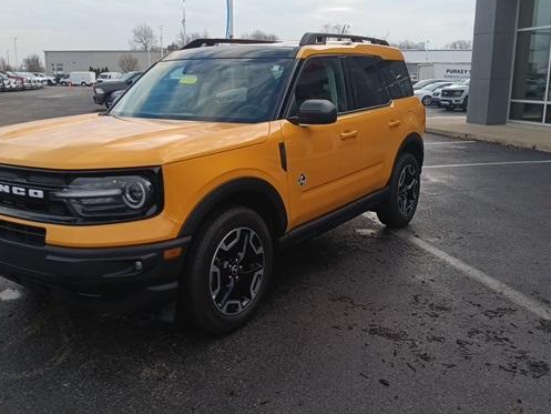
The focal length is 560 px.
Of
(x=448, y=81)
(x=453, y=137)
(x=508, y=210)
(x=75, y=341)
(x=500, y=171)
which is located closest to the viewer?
(x=75, y=341)

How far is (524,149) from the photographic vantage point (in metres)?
13.2

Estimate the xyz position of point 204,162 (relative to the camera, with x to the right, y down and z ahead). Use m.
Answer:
(-0.42, -0.26, 3.33)

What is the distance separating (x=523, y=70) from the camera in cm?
1726

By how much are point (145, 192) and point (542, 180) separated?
313 inches

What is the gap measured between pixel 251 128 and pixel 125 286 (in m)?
1.39

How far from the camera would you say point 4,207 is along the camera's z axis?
331cm

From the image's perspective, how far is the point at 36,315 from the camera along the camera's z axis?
12.9ft

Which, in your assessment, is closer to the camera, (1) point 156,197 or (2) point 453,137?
(1) point 156,197

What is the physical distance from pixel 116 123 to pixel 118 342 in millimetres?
1547

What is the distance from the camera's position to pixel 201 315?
3426 millimetres

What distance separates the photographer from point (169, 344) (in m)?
3.56

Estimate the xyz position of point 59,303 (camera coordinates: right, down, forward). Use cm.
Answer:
(-157, 70, 411)

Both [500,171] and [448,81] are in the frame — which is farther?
[448,81]

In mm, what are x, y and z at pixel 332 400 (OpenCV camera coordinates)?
(297, 1013, 2970)

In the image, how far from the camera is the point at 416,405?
2.92 m

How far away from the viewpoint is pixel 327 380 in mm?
3161

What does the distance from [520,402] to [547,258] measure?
2.67 metres

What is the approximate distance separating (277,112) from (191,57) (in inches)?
49.4

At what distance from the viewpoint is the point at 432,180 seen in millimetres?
9171

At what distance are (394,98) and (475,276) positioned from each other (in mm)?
2011

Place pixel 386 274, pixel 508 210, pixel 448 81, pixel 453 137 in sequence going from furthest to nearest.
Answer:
pixel 448 81, pixel 453 137, pixel 508 210, pixel 386 274

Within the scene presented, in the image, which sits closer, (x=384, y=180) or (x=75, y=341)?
(x=75, y=341)
